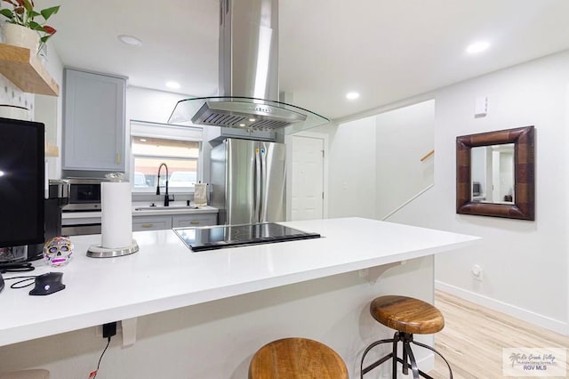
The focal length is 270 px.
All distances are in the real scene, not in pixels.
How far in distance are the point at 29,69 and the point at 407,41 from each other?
2465 millimetres

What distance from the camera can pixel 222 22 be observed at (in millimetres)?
1784

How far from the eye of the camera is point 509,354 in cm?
203

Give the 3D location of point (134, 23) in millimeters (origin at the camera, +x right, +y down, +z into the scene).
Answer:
(-1156, -1280, 2082)

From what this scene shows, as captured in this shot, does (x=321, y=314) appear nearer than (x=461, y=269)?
Yes

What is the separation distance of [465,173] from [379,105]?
1.61 metres

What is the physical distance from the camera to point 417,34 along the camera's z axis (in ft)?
7.02

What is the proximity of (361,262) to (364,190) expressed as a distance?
4.37 m

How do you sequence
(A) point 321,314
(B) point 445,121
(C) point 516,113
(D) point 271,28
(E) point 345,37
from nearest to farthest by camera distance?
(A) point 321,314 < (D) point 271,28 < (E) point 345,37 < (C) point 516,113 < (B) point 445,121

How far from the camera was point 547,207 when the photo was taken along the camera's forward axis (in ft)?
8.00

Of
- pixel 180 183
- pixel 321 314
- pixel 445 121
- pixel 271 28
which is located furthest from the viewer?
pixel 180 183

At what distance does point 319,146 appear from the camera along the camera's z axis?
4930 millimetres

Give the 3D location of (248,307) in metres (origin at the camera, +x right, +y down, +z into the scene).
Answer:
(-0.16, 0.53, 1.21)

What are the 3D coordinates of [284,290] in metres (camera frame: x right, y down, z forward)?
(0.00, 0.49, 1.31)

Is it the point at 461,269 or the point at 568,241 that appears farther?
the point at 461,269

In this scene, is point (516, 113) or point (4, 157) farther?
point (516, 113)

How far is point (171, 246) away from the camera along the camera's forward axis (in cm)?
128

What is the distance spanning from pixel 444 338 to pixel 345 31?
8.61 feet

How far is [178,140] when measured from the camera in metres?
3.83

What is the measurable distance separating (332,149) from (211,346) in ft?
14.0

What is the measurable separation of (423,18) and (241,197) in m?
2.36

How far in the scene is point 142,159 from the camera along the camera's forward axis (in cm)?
365

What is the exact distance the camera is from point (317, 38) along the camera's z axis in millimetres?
2240
